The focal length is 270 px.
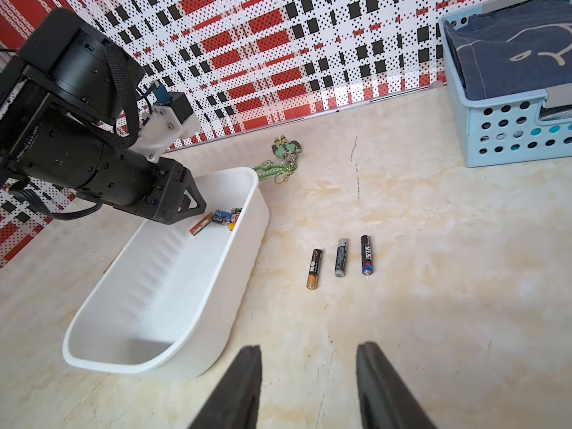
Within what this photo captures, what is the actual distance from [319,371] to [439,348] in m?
0.10

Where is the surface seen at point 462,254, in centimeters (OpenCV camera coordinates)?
(16.8, 3.5, 24.1)

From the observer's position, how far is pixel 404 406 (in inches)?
2.61

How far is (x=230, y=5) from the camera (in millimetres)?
519

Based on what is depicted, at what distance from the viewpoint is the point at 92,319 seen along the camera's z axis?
0.30 meters

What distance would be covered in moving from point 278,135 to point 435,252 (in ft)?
1.27

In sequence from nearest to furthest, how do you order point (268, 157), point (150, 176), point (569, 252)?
point (569, 252) < point (150, 176) < point (268, 157)

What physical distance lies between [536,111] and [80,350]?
49.0cm

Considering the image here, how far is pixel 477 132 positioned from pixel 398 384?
0.29 m

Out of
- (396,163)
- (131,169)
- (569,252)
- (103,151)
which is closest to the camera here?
(569,252)

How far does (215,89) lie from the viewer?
64.6cm

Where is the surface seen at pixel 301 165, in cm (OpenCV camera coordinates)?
(2.8, -7.7, 44.7)

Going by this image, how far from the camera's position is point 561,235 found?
0.22 m

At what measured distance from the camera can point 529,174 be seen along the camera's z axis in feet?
0.88

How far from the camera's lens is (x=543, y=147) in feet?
0.85

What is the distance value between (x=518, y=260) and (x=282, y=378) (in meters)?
0.23

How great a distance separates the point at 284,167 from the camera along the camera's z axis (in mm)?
451

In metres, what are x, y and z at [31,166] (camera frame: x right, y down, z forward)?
(-0.202, -0.036, 0.230)

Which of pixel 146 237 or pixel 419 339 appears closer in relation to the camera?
pixel 419 339

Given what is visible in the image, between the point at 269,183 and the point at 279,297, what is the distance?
0.20 metres

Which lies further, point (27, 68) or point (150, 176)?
point (150, 176)

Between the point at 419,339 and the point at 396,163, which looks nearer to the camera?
the point at 419,339

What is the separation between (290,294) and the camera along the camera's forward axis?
0.29m
